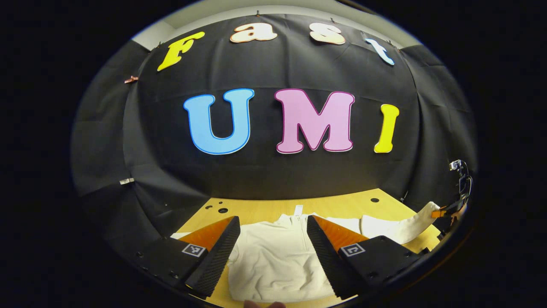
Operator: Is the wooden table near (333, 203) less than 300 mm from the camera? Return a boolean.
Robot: False
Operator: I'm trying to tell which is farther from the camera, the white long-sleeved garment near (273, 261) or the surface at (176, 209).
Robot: The surface at (176, 209).
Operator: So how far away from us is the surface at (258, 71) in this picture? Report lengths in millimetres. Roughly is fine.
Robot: 476 mm.
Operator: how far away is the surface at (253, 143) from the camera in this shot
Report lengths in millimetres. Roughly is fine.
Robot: 594 mm.
